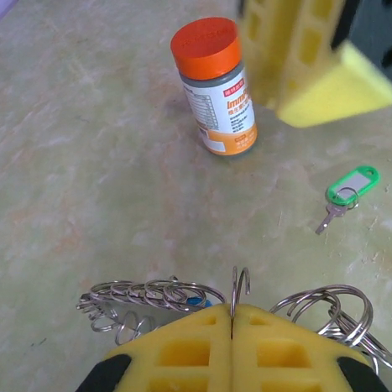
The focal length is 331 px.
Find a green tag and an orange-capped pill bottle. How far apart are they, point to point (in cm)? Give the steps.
Green tag: pixel (351, 186), depth ≈ 26.7 cm
Orange-capped pill bottle: pixel (217, 89), depth ≈ 24.6 cm
Gap in the image plane ≈ 13.0 cm
Depth gap = 26.7 - 24.6 = 2.1 cm
Total distance = √(gap in the image plane² + depth gap²) = √(13.0² + 2.1²) = 13.2 cm
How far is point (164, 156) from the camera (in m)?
0.33
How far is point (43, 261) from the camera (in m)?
0.29
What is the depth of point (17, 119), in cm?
41.8
